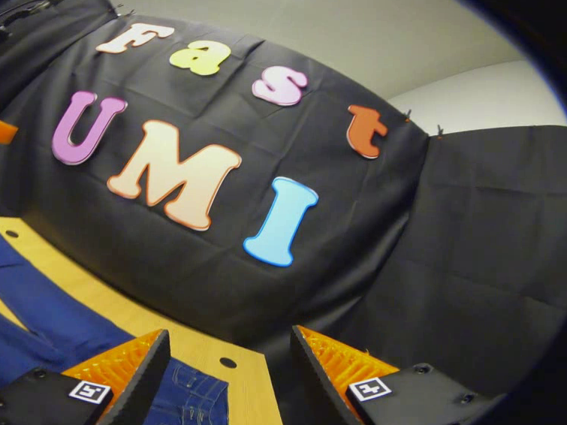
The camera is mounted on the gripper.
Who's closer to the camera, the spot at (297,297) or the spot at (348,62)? the spot at (297,297)
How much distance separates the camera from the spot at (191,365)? 45.7 cm
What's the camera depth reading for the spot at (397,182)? 89.4 cm
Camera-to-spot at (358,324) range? 75.7 cm
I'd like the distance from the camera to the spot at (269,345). 70.1 cm
